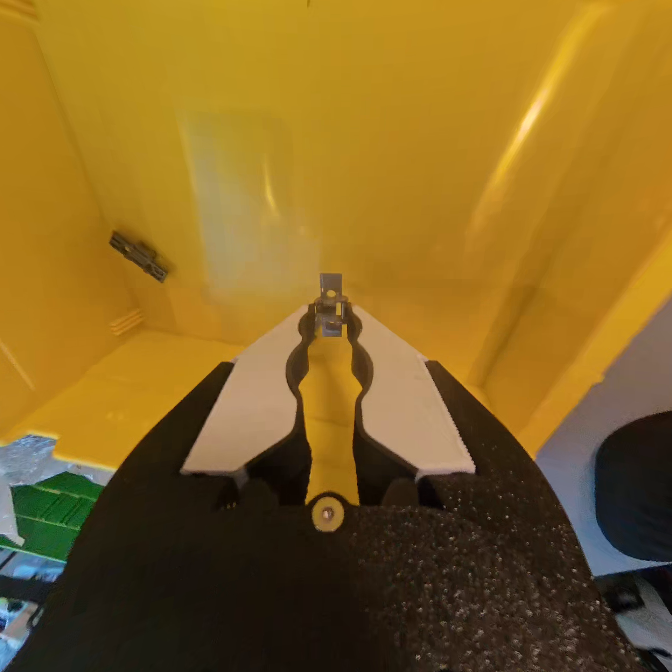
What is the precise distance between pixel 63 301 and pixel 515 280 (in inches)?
10.44

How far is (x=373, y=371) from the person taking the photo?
0.092m

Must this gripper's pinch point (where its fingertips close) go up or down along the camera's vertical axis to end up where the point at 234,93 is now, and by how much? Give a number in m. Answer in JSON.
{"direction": "up", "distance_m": 0.098}

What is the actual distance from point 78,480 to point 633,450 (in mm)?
516

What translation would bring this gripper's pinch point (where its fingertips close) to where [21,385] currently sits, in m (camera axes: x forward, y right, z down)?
(0.004, -0.175, 0.042)

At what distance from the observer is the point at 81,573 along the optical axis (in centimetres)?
4.7

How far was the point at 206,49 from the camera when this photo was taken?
0.406 feet

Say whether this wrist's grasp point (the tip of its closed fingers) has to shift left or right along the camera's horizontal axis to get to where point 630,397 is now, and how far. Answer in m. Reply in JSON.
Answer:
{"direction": "right", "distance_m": 0.198}

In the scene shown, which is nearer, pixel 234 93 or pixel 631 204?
pixel 631 204

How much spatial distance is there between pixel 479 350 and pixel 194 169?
20.0cm

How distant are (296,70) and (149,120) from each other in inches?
3.12

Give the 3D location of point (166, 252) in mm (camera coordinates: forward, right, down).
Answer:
(183, -110, -54)

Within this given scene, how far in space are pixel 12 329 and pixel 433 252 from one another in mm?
231

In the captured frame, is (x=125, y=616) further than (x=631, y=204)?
No

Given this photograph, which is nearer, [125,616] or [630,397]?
[125,616]

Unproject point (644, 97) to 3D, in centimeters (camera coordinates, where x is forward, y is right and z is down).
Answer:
(10.9, 12.0, -9.2)

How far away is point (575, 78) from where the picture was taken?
0.111 metres

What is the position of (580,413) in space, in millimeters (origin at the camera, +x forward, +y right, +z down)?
(203, 176, 56)

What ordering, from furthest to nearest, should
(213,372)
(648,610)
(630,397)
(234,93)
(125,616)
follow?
(648,610), (630,397), (234,93), (213,372), (125,616)

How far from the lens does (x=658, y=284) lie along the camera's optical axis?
0.104 m

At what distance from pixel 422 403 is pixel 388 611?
0.156ft

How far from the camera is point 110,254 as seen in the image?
18.8cm

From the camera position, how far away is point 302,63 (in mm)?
121

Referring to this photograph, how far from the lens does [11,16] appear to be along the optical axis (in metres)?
0.121

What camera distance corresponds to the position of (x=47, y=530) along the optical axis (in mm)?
280

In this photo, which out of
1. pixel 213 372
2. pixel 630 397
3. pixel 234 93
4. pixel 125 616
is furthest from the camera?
pixel 630 397

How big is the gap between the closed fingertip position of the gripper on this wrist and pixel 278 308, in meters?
0.057
